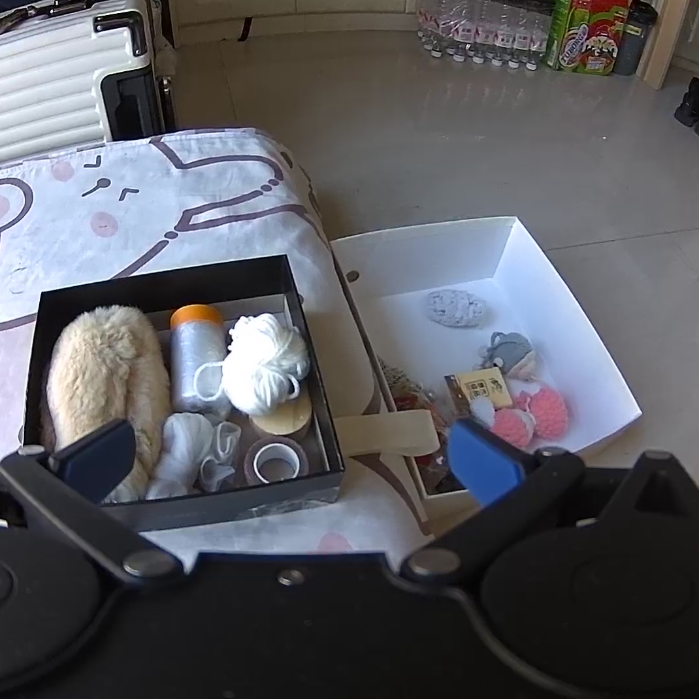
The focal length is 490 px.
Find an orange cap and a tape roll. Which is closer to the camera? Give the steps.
Orange cap: at (196, 311), depth ≈ 36.7 cm
Tape roll: at (272, 458), depth ≈ 31.5 cm
Comparison: 31.5 < 36.7
Closer to the camera: tape roll
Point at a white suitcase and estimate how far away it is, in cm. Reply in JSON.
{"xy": [58, 72], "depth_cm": 49.9}
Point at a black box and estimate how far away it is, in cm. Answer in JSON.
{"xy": [240, 287], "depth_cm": 38.6}
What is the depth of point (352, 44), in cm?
125.1
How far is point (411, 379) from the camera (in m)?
0.55
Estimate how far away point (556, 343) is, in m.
0.53
